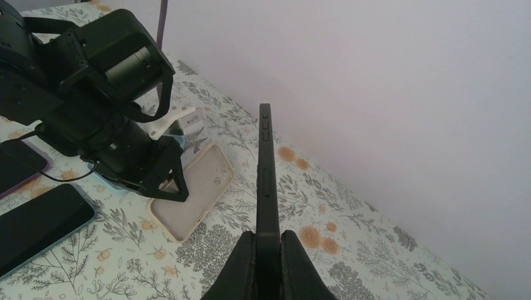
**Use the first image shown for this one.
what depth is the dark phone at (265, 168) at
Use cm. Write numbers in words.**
Twelve centimetres

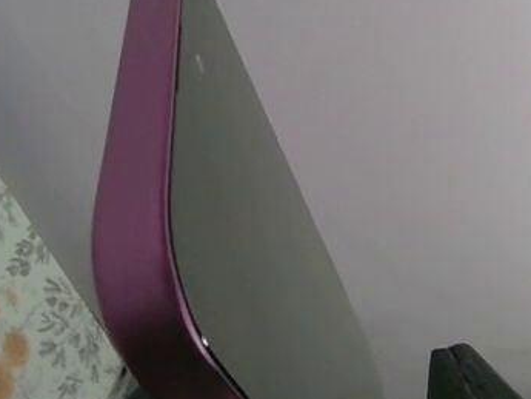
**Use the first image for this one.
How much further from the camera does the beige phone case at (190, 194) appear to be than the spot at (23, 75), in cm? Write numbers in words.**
Twenty-three centimetres

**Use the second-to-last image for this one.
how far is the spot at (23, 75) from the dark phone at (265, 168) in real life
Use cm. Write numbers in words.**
Nineteen centimetres

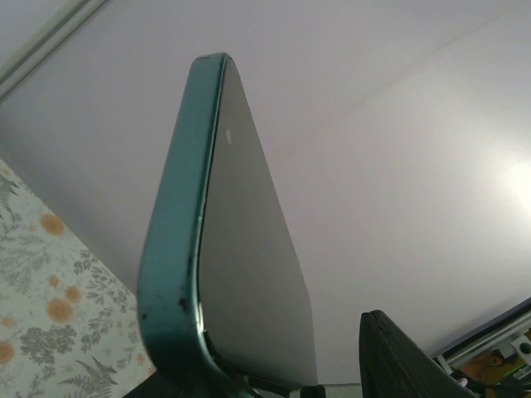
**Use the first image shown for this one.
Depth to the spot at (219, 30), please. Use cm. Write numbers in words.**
Fifty-three centimetres

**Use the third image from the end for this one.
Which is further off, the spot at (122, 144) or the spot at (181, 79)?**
The spot at (181, 79)

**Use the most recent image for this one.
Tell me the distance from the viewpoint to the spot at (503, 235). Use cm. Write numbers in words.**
Seventy-one centimetres

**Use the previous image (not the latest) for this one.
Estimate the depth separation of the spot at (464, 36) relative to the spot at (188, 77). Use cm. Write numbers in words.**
Fifty centimetres

